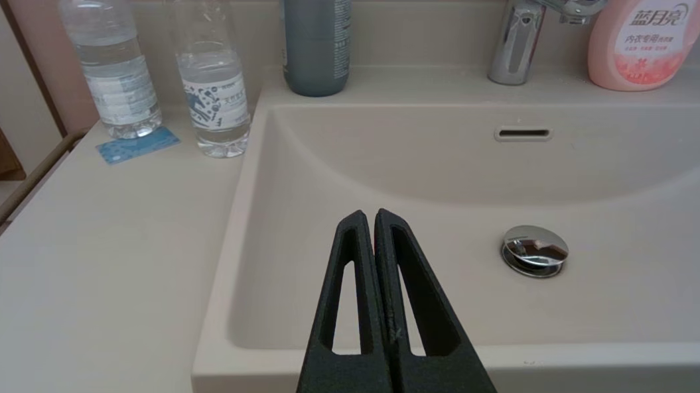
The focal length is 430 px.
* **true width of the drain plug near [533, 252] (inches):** 2.4
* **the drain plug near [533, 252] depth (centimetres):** 44.8
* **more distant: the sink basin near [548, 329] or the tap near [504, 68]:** tap
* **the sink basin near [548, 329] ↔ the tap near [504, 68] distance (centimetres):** 30.0
